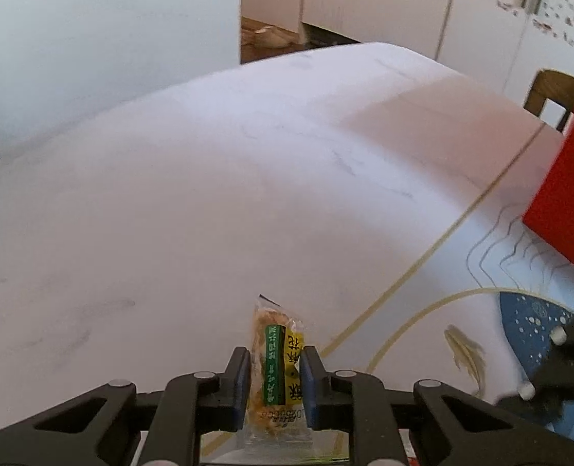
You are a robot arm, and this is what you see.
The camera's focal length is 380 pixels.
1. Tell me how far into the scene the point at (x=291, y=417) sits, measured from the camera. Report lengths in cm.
Depth: 12.5 cm.
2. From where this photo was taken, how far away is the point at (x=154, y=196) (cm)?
I'd say 24.9 cm.
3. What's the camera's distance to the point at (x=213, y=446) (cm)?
14.1 cm, roughly.
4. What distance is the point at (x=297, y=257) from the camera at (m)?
Around 0.226 m.
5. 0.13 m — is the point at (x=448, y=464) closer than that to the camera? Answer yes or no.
yes
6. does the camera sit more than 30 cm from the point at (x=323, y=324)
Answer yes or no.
no
